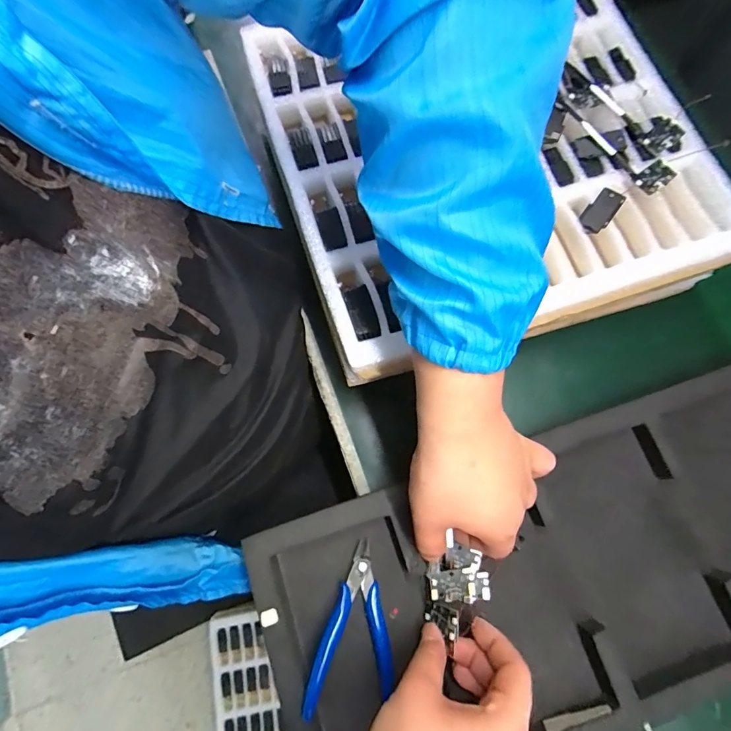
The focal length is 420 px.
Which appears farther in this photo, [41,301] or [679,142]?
[679,142]

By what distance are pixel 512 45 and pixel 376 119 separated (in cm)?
6.3

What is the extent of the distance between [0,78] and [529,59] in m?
0.196

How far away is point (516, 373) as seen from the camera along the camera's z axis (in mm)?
389

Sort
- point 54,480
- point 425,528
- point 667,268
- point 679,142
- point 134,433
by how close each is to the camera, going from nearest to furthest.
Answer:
point 54,480 < point 134,433 < point 425,528 < point 667,268 < point 679,142

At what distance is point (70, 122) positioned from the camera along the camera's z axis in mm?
153

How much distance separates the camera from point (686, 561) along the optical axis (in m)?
0.347

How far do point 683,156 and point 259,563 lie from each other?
0.483 metres

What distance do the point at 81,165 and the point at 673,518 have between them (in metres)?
0.471

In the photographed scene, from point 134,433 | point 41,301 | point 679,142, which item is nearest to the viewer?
point 41,301

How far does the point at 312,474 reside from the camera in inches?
18.99

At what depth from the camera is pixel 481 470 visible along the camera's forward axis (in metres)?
0.259

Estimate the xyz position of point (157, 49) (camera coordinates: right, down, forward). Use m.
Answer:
(-0.095, -0.144, 0.190)

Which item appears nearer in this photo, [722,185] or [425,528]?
[425,528]

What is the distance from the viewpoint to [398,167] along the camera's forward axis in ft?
0.676

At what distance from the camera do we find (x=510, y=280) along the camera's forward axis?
214 mm

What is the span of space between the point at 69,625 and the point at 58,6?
130.1cm

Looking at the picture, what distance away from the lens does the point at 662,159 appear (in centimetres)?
35.2

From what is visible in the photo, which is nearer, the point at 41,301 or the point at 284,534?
the point at 41,301

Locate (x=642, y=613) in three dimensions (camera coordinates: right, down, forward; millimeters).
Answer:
(220, 197, 331)

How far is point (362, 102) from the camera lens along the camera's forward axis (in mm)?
197

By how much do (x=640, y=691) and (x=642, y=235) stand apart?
343 millimetres

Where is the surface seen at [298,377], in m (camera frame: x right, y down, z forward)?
(-0.064, 0.012, 0.402)
